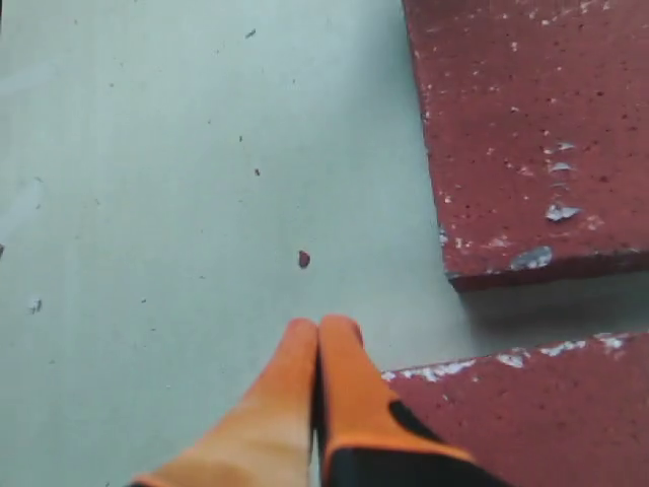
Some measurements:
Operator: Looking down the gripper's axis, how far ahead of the tips is the brick near x=532, y=88? Reply in plain English.
Robot: The brick near x=532, y=88: 105mm.
Operator: How do I reposition the tool tip sideways and up or down so it's aimed at the brick near x=532, y=88? Reply in plain English.
Robot: It needs 85mm right and 52mm up.
